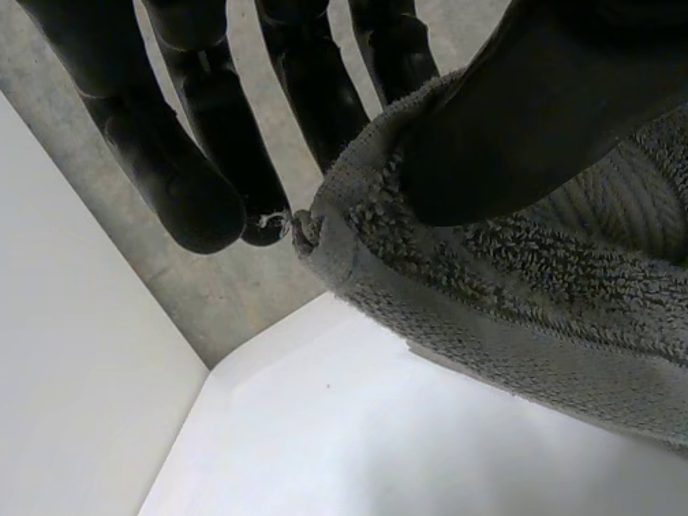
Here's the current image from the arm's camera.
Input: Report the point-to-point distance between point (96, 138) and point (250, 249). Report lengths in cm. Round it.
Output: 23 cm
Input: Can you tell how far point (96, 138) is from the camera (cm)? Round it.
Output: 65 cm
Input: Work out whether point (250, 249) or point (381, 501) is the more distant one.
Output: point (250, 249)
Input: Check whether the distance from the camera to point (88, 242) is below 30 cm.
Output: no
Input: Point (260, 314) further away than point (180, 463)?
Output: yes
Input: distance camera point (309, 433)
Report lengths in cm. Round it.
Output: 36 cm
